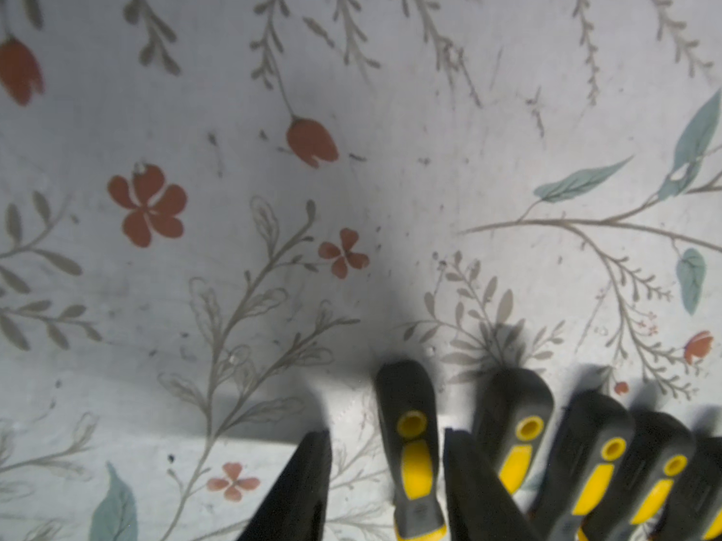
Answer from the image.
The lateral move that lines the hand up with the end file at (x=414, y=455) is 0.8 cm right.
